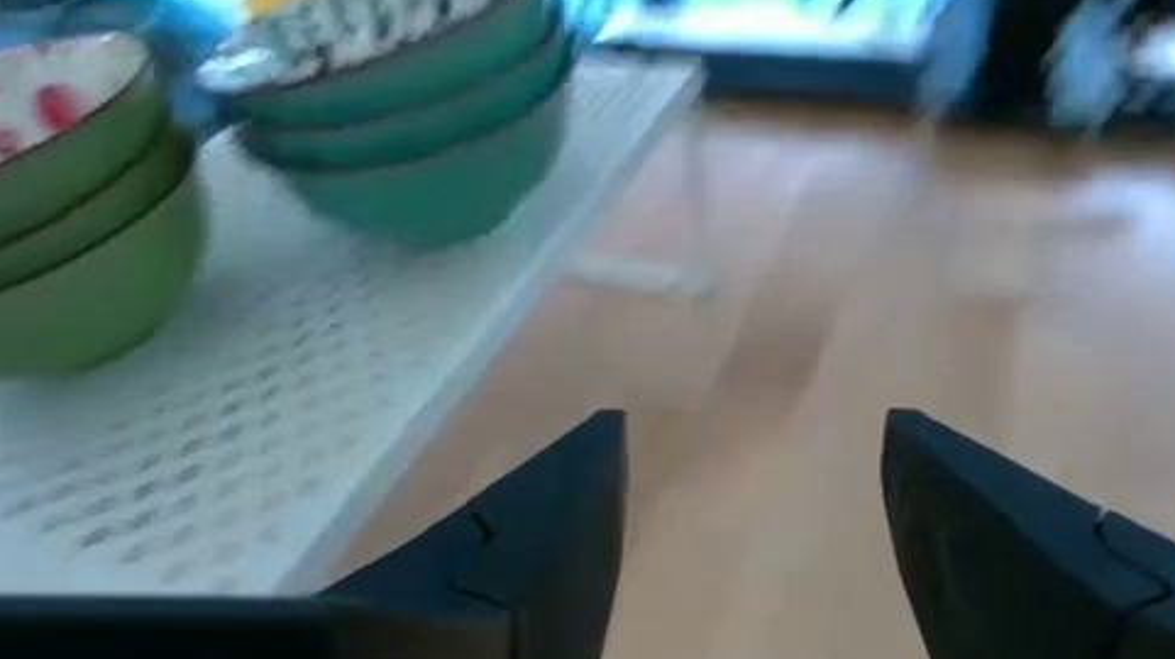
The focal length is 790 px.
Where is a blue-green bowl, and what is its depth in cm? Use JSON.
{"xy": [421, 133], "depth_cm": 23.1}
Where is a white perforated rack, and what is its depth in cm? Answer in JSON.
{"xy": [186, 469], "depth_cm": 22.3}
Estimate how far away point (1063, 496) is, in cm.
7.7
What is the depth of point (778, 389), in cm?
40.2
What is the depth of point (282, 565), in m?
0.194
